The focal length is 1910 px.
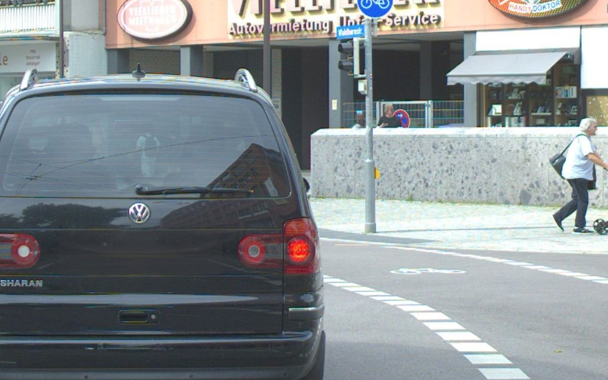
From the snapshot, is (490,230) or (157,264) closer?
(157,264)

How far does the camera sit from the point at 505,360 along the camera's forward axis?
12163mm

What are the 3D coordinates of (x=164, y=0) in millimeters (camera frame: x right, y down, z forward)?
(-3877, -5237, 52989)

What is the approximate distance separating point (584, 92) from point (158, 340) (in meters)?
36.2

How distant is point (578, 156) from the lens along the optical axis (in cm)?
2904

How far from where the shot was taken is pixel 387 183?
3779 centimetres

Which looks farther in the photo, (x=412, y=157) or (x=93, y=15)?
(x=93, y=15)

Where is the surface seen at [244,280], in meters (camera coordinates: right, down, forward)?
(-0.25, 0.38, 8.02)

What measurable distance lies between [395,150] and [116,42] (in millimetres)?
18491

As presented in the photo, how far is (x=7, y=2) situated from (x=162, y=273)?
161 feet

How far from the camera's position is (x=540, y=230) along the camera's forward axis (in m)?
29.4

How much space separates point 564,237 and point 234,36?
24320 mm

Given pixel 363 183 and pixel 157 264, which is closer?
pixel 157 264

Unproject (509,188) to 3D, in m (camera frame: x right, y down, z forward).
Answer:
(3.86, -0.03, 35.84)

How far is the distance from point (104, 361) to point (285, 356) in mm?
793

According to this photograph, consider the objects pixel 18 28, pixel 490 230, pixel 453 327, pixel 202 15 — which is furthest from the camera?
pixel 18 28

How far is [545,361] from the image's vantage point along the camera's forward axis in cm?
1208

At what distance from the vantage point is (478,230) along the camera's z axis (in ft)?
97.2

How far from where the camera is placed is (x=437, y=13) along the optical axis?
46.1 m

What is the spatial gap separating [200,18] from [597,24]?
1308cm

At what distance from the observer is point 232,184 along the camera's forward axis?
8226mm

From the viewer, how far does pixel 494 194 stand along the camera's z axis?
36.0 meters

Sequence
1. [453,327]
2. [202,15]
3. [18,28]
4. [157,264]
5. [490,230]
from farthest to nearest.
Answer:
[18,28]
[202,15]
[490,230]
[453,327]
[157,264]
